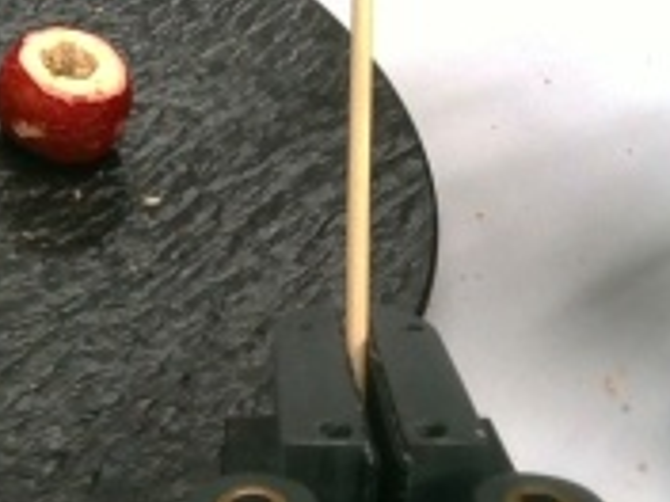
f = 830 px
Given 8 cm, is point (x=17, y=249) nearer the camera than that?
=> No
How far does the camera sit from point (x=192, y=127)? Answer in a sentence.
=> That's 21.3 cm.
Let me check the distance from point (x=17, y=249) to point (x=527, y=347). Tell me briefly.
=> Around 12.6 cm, point to point.
